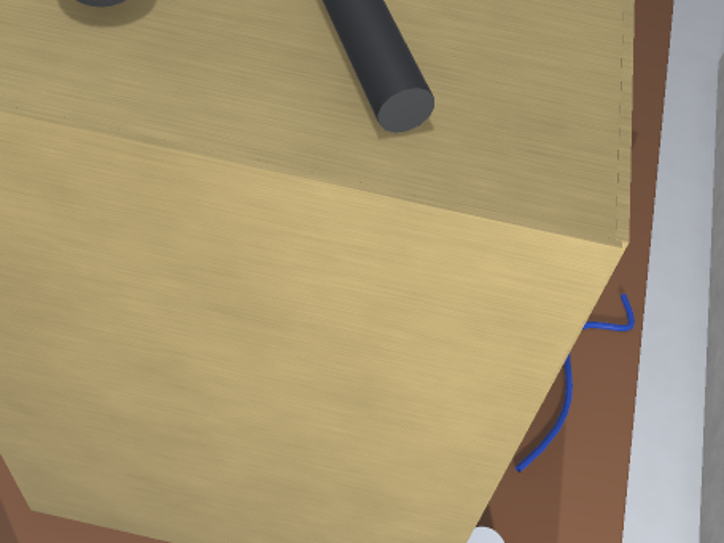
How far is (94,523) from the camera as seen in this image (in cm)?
75.0

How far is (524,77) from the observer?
15.75 inches

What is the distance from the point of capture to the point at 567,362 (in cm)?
87.6

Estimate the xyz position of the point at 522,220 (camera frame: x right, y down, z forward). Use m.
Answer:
(0.064, -0.020, 0.351)

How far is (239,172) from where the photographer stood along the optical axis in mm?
358

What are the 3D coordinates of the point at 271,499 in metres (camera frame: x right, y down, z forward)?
(-0.063, 0.158, 0.631)

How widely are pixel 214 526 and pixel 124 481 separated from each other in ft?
0.27

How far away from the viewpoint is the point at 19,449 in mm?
651

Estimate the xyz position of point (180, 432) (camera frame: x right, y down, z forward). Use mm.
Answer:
(-114, 101, 571)

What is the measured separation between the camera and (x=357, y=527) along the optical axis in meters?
0.64

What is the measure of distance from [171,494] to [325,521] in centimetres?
11.5

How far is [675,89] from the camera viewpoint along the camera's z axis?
2.22 metres

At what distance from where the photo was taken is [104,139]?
1.178 feet

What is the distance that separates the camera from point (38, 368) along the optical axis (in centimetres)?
53.9

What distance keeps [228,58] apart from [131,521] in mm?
465
